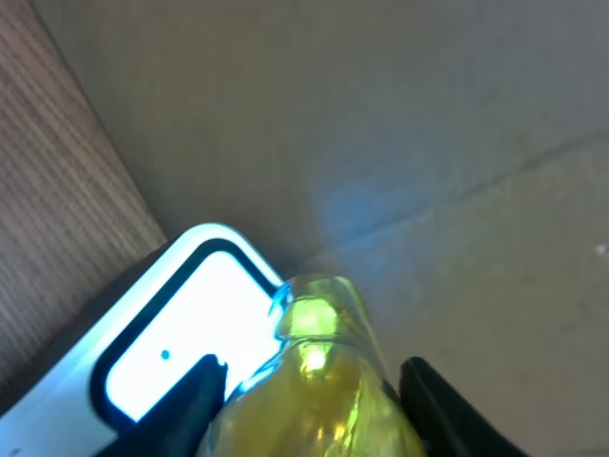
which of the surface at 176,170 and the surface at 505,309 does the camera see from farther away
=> The surface at 176,170
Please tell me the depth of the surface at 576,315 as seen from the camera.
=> 17.1 centimetres
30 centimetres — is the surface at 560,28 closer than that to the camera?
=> Yes
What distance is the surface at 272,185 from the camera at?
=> 23.0 centimetres
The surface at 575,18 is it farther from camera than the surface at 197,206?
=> No
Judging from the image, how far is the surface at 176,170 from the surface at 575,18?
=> 21.9 centimetres
